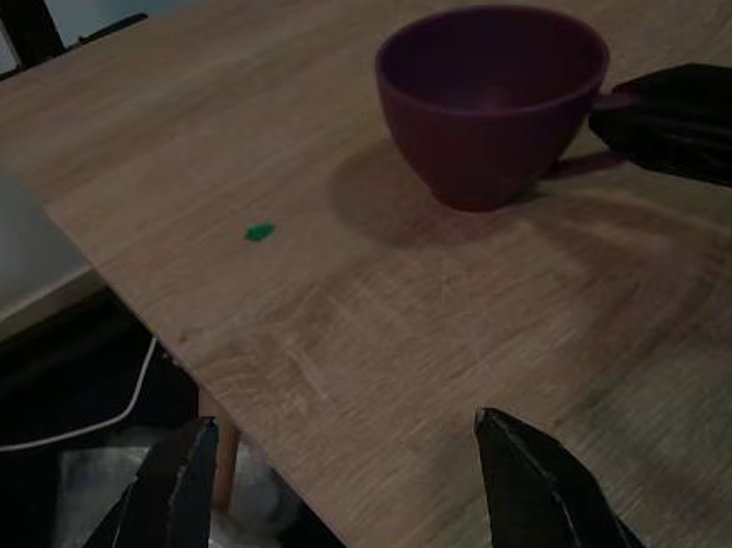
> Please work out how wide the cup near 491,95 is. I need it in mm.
98 millimetres
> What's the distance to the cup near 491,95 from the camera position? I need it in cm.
34.2 centimetres
